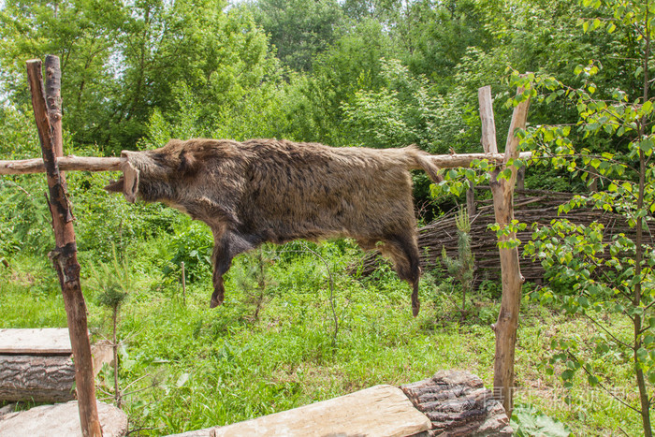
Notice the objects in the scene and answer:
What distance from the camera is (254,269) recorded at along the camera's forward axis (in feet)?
15.5

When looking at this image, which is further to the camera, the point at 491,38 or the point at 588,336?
the point at 491,38

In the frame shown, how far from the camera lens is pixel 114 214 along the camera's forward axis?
6680mm

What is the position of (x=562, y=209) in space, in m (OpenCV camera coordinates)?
(1.13, -0.04, 2.05)

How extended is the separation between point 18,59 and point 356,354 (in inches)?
467

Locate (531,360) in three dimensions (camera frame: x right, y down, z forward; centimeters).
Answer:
(194, 136, 407)

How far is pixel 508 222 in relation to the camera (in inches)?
108

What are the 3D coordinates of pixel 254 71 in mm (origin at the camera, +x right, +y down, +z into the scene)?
(-2300, -4600, 13383)

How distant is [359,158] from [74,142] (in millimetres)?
10597

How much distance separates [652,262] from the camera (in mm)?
1777

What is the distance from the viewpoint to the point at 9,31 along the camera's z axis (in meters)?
11.4

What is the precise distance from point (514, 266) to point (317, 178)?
140cm

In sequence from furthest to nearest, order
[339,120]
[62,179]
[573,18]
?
[339,120]
[573,18]
[62,179]

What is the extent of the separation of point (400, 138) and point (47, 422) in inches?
238

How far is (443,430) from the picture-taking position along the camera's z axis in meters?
2.56

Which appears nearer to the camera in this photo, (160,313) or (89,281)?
(89,281)

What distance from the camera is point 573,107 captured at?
5551 millimetres

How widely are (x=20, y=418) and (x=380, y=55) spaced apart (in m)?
9.34

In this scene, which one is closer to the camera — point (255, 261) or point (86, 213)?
point (255, 261)

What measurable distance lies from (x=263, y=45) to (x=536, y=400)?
13339 mm

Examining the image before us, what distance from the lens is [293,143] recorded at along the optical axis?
235cm

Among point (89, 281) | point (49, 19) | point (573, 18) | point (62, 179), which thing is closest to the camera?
point (62, 179)

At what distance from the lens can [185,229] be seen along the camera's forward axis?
6.93 metres
